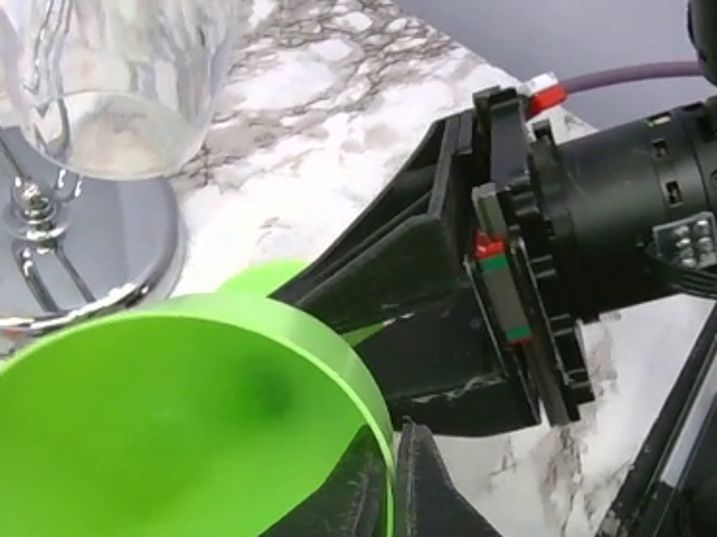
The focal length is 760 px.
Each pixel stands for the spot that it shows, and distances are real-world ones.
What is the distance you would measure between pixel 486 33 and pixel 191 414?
0.535 m

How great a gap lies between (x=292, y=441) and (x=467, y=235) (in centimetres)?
7.9

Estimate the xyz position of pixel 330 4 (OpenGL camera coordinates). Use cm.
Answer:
(-2.0, 20.5, -61.7)

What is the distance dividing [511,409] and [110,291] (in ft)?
0.825

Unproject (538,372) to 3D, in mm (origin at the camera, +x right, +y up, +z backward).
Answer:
(53, -31, -218)

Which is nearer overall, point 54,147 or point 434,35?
point 54,147

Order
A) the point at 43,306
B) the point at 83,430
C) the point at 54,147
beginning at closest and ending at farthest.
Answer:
the point at 83,430
the point at 54,147
the point at 43,306

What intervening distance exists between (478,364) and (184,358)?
0.094m

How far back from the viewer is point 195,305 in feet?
0.468

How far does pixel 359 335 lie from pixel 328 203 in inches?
10.20

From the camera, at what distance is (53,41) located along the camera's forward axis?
0.693 ft

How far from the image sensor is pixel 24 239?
0.410 meters

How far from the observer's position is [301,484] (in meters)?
0.170

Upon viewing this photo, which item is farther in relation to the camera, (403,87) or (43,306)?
(403,87)

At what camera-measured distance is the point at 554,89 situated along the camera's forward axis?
0.326 meters

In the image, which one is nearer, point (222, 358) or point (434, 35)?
point (222, 358)

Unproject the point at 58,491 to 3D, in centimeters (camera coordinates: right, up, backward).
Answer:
(-5.8, -4.4, -14.9)

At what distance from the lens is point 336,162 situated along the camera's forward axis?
1.681 ft

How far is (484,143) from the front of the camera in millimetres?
254

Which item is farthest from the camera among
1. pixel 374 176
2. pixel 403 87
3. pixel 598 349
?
pixel 403 87

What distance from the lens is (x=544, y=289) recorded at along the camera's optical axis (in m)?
0.213

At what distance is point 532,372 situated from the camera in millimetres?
220

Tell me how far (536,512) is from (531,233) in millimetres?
226
